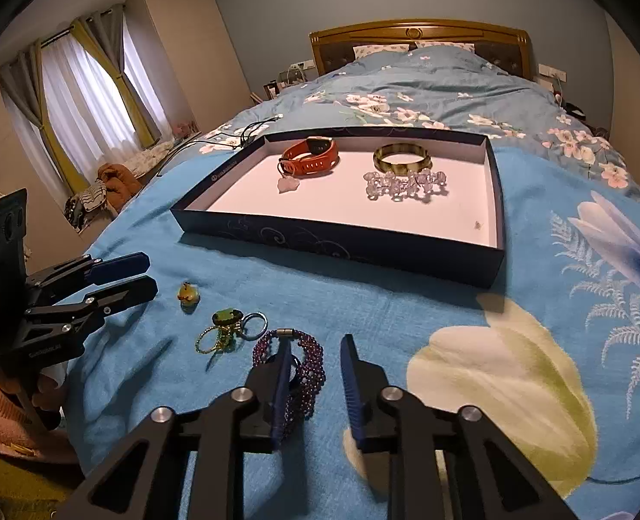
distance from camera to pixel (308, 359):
0.13 m
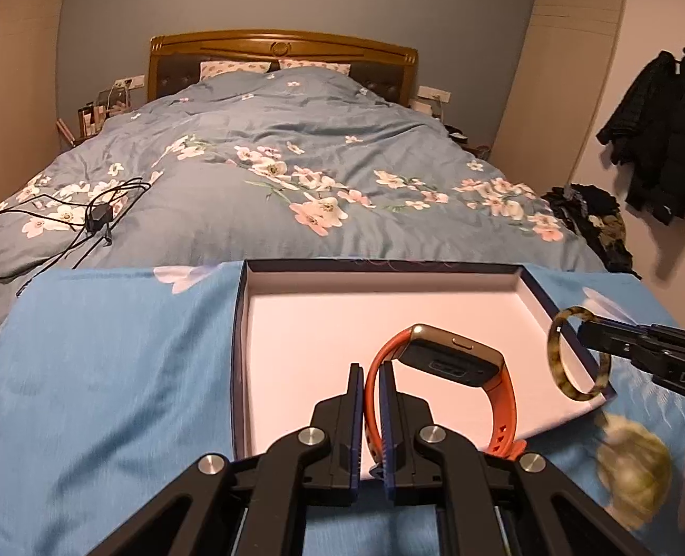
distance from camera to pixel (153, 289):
0.26 m
